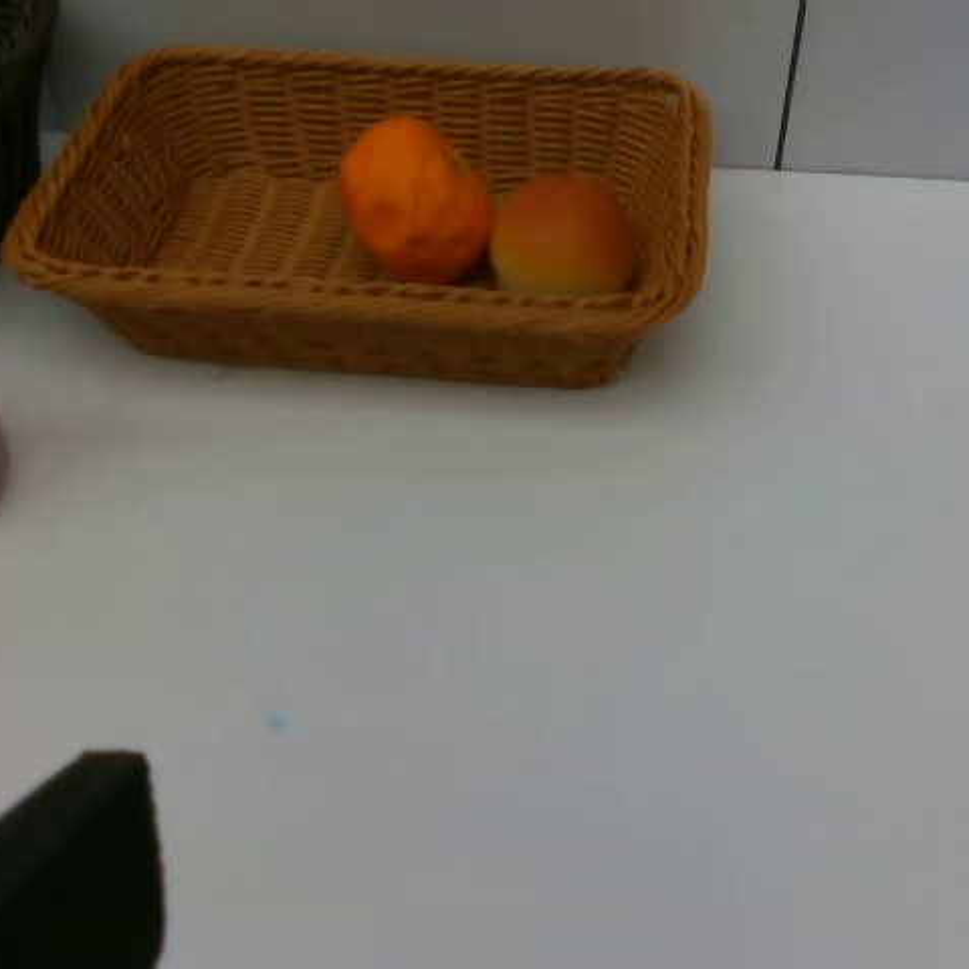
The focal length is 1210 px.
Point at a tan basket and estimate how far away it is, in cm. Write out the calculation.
Position in the image: (352, 334)
Endpoints: (25, 198), (707, 234)
Size in the image = sqrt((707 - 25)^2 + (234 - 198)^2) = 683 px
Actual size: about 29.6 cm
Depth = focal length * actual size / size in the image = 1210 * 29.6 / 683 = 52.4 cm
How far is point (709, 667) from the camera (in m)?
0.44
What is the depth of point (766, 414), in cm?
53.2
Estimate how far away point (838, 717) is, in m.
0.43
